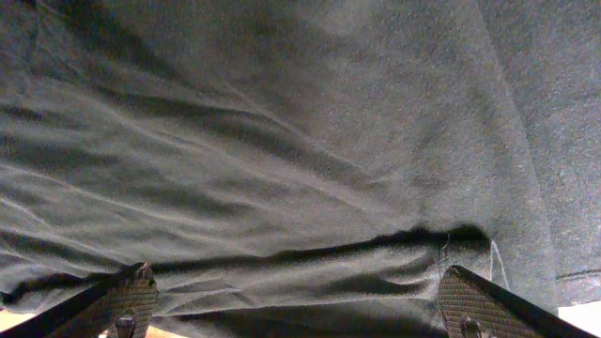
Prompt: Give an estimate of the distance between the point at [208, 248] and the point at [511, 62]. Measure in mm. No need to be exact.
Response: 209 millimeters.

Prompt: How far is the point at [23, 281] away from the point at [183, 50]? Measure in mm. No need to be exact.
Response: 313 millimeters.

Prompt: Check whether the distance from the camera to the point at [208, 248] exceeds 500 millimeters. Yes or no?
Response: No.

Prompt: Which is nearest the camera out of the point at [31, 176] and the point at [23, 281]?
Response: The point at [31, 176].

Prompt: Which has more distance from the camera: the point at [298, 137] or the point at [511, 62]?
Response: The point at [298, 137].

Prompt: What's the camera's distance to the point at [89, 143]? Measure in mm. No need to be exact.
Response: 197 millimeters.

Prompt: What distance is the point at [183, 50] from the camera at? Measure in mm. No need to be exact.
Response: 153 millimeters.

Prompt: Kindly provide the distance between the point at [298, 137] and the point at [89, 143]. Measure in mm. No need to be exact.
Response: 140 millimeters.

